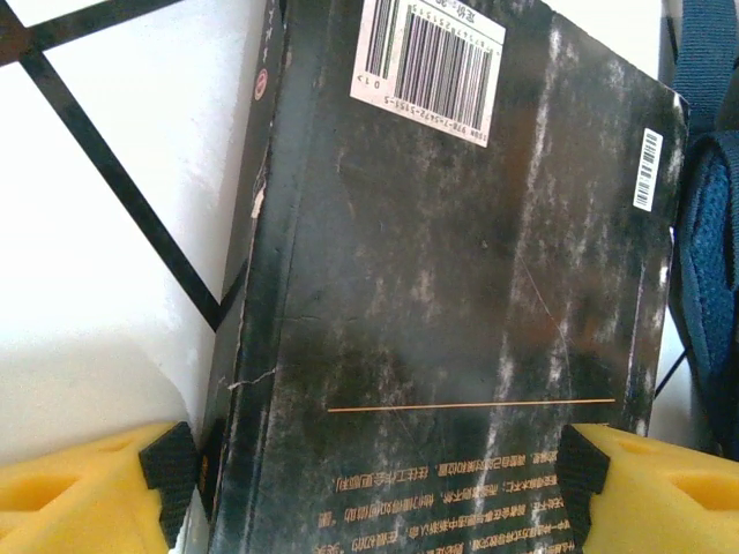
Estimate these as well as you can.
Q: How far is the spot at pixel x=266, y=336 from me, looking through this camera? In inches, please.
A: It's 3.3 in away.
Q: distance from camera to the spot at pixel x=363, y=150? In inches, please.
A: Its depth is about 3.6 in.
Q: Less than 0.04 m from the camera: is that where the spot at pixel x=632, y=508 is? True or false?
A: false
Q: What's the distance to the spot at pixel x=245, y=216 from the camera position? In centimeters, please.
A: The spot at pixel x=245, y=216 sits about 8.7 cm away.
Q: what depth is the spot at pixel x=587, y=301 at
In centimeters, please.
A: Maybe 13.5 cm.
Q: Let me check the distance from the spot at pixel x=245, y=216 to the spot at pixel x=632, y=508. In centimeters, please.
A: Around 8.2 cm.
